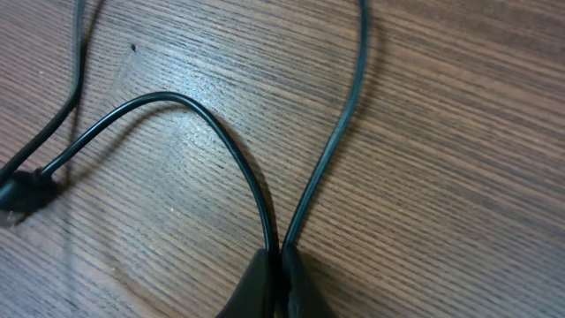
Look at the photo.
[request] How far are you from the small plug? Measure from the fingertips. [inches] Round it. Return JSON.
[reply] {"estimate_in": 4}
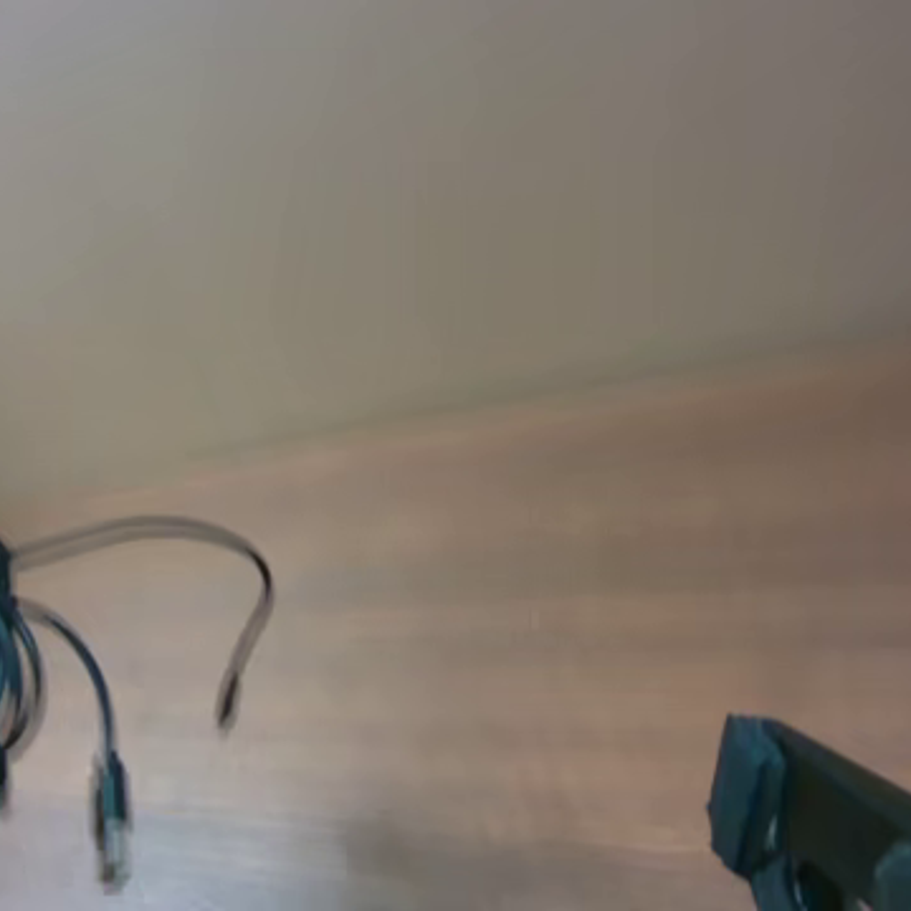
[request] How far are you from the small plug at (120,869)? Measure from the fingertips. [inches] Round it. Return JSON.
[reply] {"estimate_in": 13}
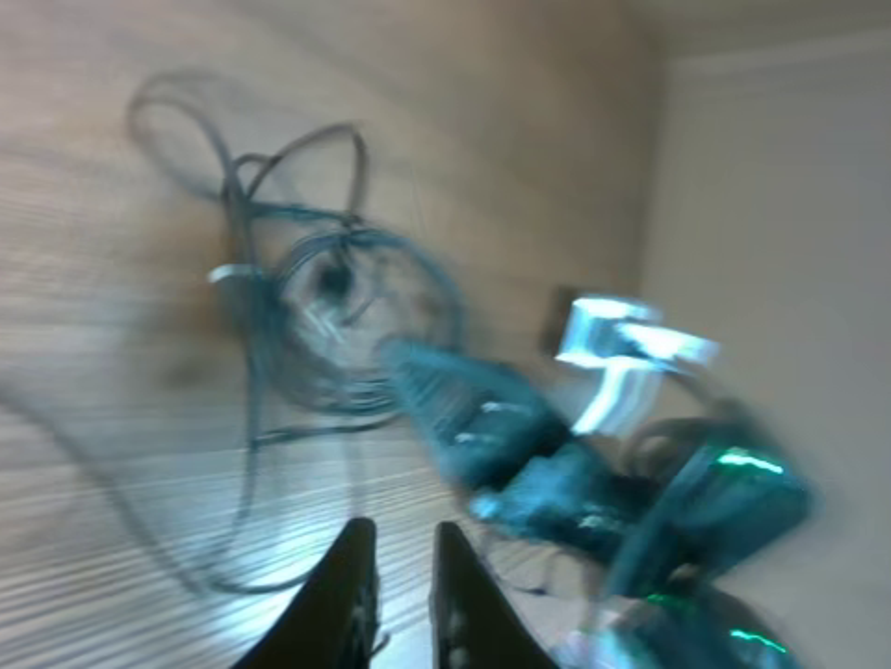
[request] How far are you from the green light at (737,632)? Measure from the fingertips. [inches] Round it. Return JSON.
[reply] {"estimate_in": 11}
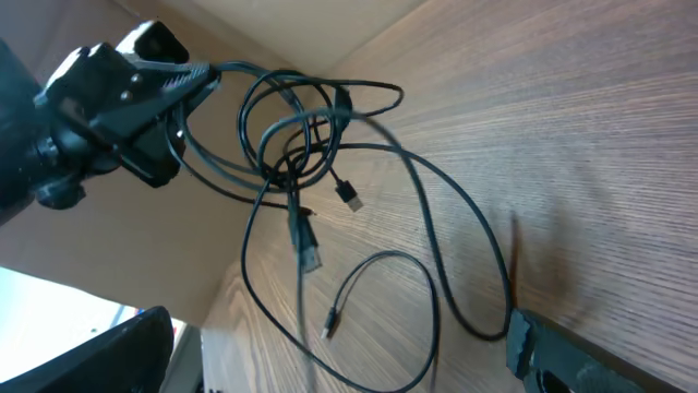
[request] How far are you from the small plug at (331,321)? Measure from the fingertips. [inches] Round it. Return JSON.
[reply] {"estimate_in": 12}
